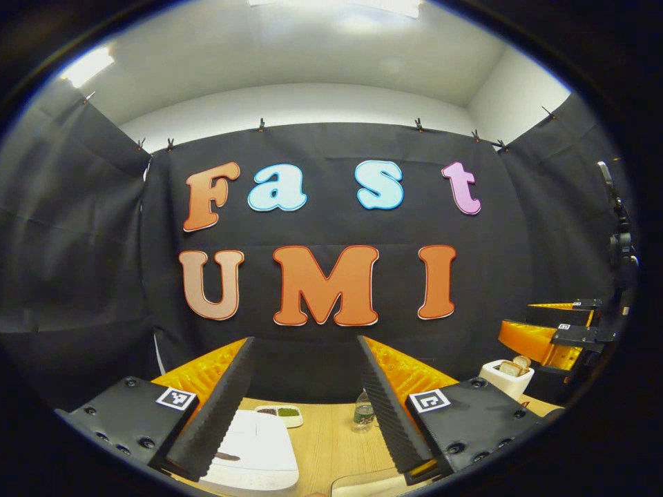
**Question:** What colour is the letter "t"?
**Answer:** Pinkish purple

**Question:** How far would I have to move to get from the surface at (482, 219) to the surface at (349, 108) in a straight line? A rough figure will do.
**Answer:** 98 centimeters

**Question:** Is the surface at (349, 108) more than 60 centimeters from where the picture was taken?
**Answer:** Yes

**Question:** Tell me if the small white divided dish at pixel (280, 413) is beyond 100 centimeters from the camera.
**Answer:** No

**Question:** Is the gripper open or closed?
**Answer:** The gripper is open, with its two fingers apart.

**Question:** Please give distance of the surface at (170, 153) from the small white divided dish at pixel (280, 413). A rough figure will do.
**Answer:** 159 centimeters

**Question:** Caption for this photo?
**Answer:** Robot gripper facing a "Fast UMI" sign

